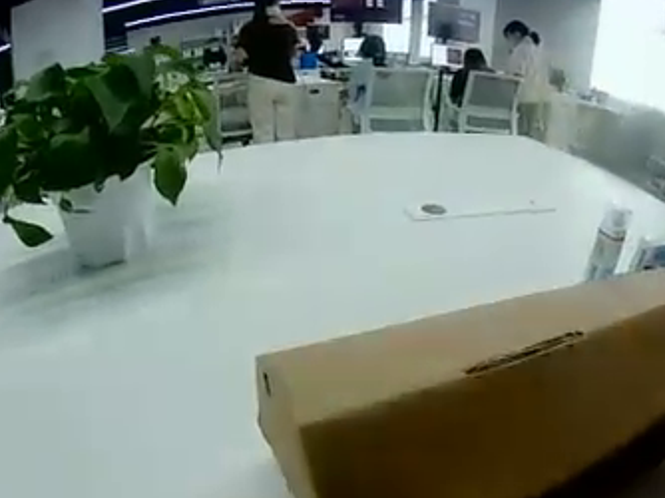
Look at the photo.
Q: What is the true 3D distance from the spot at pixel (500, 291) to the spot at pixel (548, 136)?
(A) 3.87 meters
(B) 13.74 meters
(C) 9.01 meters
(D) 5.91 meters
A: A
Q: Need depth of the spot at pixel (50, 100) from the camera.
(A) 0.20 meters
(B) 0.40 meters
(C) 0.76 meters
A: B
Q: Give me the depth of the spot at pixel (536, 64).
(A) 5.05 meters
(B) 3.01 meters
(C) 14.24 meters
(D) 8.48 meters
A: B
Q: What is the distance between the spot at pixel (275, 68) and the spot at pixel (329, 58), measured point to point?
(A) 1.89 meters
(B) 2.75 meters
A: B
Q: If you measured from the camera, would the spot at pixel (329, 58) or the spot at pixel (548, 136) be closer?
(A) the spot at pixel (548, 136)
(B) the spot at pixel (329, 58)
A: A
Q: Taking 0.3 meters as the threshold, is the spot at pixel (500, 291) beyond it from the camera?
(A) No
(B) Yes
A: B
